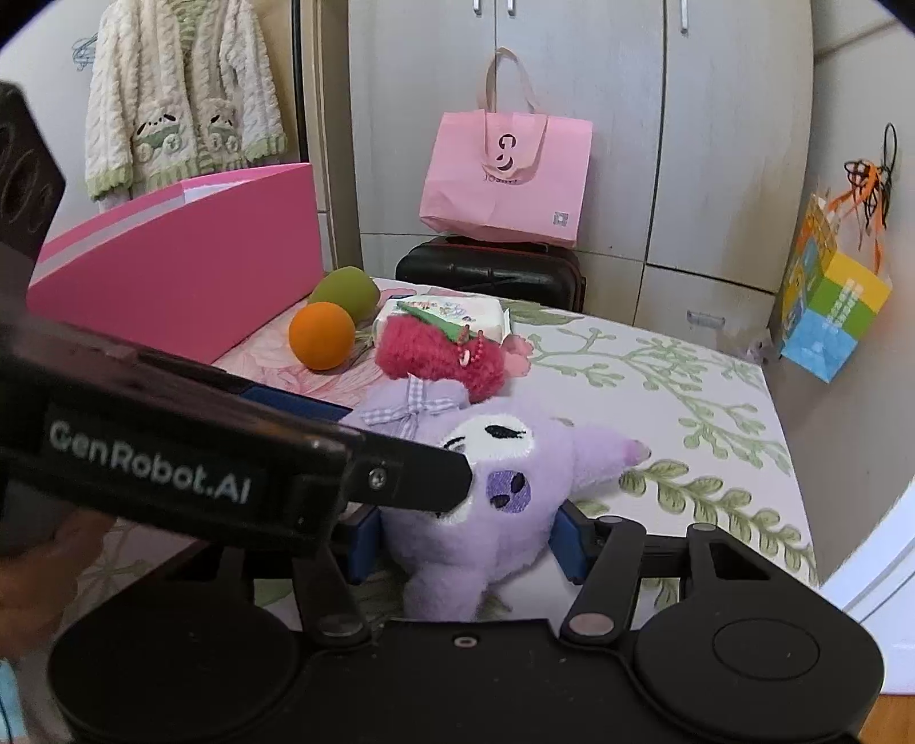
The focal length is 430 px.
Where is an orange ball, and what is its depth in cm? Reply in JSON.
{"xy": [322, 332], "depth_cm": 23.3}
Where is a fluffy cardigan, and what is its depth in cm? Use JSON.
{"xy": [150, 119], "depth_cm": 60.7}
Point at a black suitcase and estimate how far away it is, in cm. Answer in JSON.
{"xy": [535, 272], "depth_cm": 74.4}
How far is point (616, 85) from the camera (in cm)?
63.8
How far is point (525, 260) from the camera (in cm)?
76.5
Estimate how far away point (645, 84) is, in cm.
61.7
